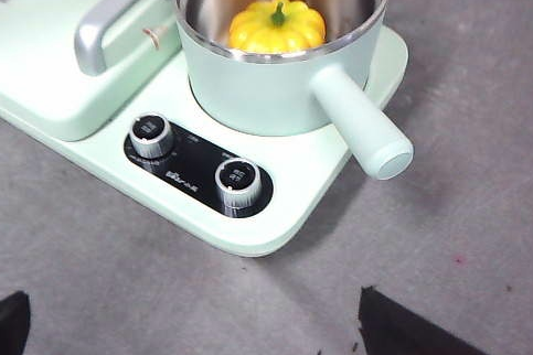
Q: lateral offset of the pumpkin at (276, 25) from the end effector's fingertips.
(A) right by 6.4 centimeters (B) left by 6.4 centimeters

A

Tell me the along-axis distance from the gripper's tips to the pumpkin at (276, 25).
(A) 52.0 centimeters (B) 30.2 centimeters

B

